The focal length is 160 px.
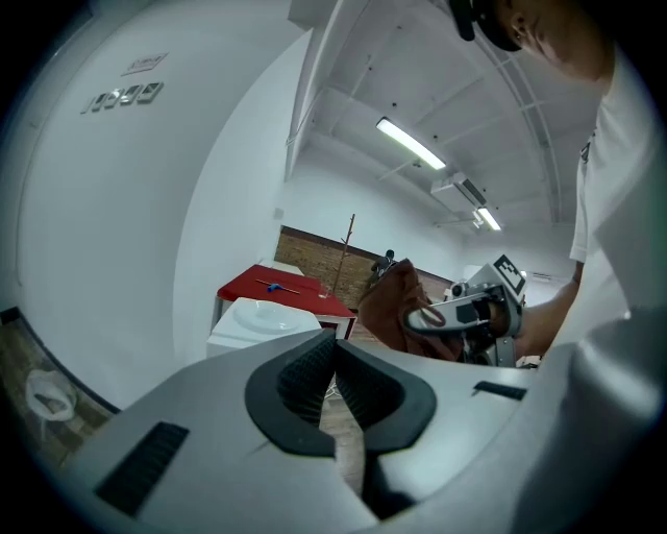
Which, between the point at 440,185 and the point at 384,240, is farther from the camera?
the point at 384,240

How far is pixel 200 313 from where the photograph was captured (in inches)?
19.94

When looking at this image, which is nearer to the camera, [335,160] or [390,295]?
[390,295]

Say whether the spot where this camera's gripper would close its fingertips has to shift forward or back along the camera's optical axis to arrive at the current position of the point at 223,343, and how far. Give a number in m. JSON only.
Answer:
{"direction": "forward", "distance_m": 0.146}

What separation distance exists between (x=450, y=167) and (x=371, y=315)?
335.4cm

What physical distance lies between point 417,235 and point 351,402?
4238 mm

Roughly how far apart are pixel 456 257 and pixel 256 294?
570.1 cm

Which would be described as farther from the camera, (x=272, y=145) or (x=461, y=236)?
(x=461, y=236)

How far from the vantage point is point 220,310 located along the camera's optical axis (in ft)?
2.396

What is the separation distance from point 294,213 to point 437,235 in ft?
12.490

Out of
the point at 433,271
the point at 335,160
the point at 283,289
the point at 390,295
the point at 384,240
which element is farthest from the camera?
the point at 433,271

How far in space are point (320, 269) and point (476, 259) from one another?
16.305 ft

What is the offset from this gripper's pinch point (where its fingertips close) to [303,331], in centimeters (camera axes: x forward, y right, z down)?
(29.3, -9.1, 13.3)

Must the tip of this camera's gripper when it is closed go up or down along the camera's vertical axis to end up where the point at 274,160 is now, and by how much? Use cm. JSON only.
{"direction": "up", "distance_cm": 91.4}

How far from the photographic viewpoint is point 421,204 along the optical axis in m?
3.640

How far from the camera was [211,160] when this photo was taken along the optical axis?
32.2 centimetres

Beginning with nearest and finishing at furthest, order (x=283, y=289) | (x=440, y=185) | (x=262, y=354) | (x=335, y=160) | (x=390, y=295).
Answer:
(x=262, y=354)
(x=390, y=295)
(x=283, y=289)
(x=440, y=185)
(x=335, y=160)

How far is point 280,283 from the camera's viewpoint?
1.267 metres

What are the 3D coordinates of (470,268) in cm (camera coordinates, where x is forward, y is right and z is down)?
(425.9, 449.3, 20.8)

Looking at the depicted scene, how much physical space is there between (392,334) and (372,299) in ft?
0.153

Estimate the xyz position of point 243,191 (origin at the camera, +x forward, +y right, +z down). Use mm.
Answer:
(699, -463, -361)

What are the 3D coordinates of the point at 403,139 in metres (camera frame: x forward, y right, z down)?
(1.694, 0.929, -1.649)

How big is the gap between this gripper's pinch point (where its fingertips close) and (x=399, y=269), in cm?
9.8

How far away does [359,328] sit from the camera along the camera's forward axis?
279.6 centimetres

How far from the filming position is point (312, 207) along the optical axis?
2.821 m

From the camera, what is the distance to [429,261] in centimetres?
394.6

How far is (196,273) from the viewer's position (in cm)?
43.4
